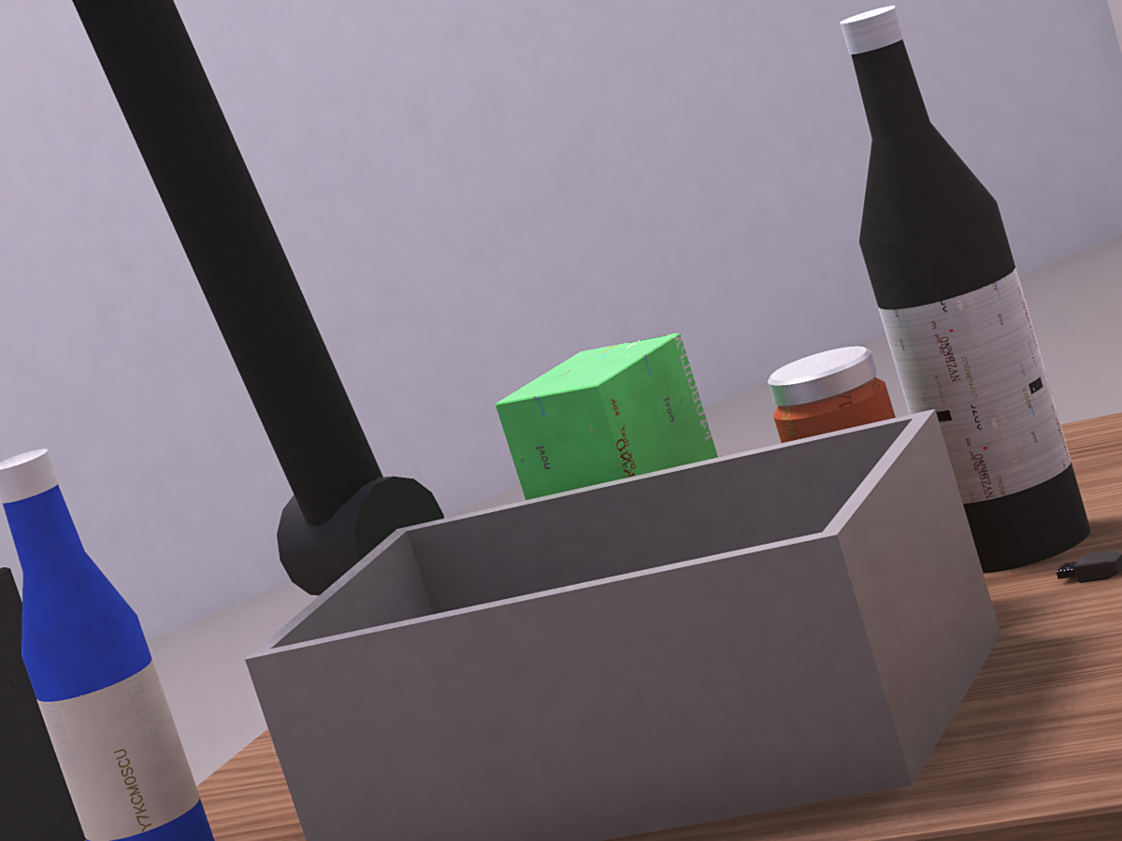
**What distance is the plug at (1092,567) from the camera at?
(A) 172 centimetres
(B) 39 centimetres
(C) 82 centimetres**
(A) 172 centimetres

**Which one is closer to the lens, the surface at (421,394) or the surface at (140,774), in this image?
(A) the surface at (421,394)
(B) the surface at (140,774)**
(B) the surface at (140,774)

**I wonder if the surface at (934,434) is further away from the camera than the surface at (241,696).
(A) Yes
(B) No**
(B) No

